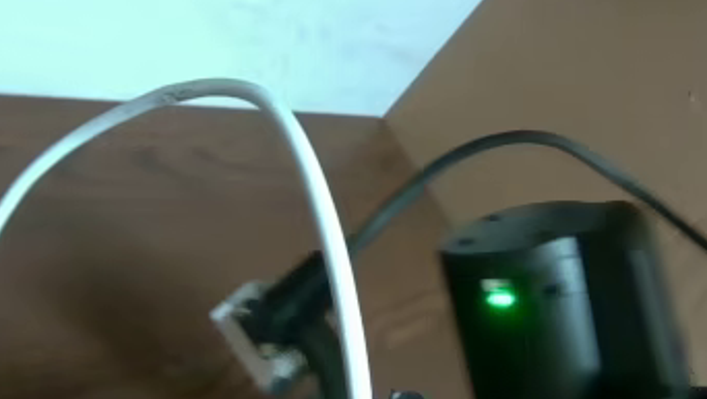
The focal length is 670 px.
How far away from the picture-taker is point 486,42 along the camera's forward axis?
37.34 inches

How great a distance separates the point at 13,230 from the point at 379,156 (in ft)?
1.812

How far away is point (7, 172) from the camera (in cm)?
58.5

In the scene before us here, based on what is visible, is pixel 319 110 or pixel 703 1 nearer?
pixel 703 1

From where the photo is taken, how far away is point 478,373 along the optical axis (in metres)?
0.213

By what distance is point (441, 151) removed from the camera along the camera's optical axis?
3.314 feet

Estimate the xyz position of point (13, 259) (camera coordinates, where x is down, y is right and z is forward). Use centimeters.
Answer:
(4.8, -27.1, 53.8)

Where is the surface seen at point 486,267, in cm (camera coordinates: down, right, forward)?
(2.1, 4.0, 20.3)

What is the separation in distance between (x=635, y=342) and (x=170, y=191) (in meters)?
0.567

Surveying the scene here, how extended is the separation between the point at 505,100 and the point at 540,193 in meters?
0.139

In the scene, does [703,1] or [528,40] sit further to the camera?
[528,40]

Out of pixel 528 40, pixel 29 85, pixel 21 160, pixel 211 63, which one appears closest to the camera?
pixel 21 160

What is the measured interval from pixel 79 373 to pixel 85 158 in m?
0.227

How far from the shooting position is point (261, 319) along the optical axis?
258 millimetres

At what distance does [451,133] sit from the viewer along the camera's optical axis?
997 mm

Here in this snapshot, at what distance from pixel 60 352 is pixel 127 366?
0.171ft

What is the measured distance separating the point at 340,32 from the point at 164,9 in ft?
0.806

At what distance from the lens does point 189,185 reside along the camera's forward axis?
2.346 feet

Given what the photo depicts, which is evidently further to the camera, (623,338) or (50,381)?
(50,381)

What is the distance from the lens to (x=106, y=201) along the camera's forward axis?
2.074 feet

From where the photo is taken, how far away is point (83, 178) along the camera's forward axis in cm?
63.5

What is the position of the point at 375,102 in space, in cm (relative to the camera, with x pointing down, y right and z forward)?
(-14.9, 3.3, 103.2)

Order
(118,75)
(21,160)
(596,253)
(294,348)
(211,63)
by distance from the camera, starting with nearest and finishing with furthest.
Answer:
1. (596,253)
2. (294,348)
3. (21,160)
4. (118,75)
5. (211,63)
